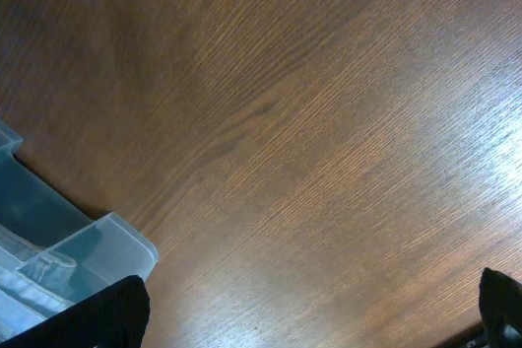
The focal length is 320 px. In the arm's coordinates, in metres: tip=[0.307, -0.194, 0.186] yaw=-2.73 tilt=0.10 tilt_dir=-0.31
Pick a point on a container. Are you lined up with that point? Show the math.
Container: at (60, 254)
Going straight down, the gripper lands at: (317, 137)
Offset right in the image ~ -0.216 m
Offset up in the image ~ -0.095 m
Image right, in the arm's axes = (cos(yaw), sin(yaw)) = (cos(-2.73), sin(-2.73)) = (-0.916, -0.400)
Image up, in the arm's axes = (-sin(yaw), cos(yaw)) = (0.400, -0.916)
Move = offset right * image right + offset up * image up = -0.216 * (-0.916, -0.400) + (-0.095) * (0.400, -0.916) = (0.160, 0.173) m
Target = tip + move = (0.307, -0.194) + (0.160, 0.173) = (0.467, -0.021) m
Distance to move = sqrt(0.160**2 + 0.173**2) = 0.236 m
Lined up (within 0.02 m)? 0.236 >= 0.02, so no
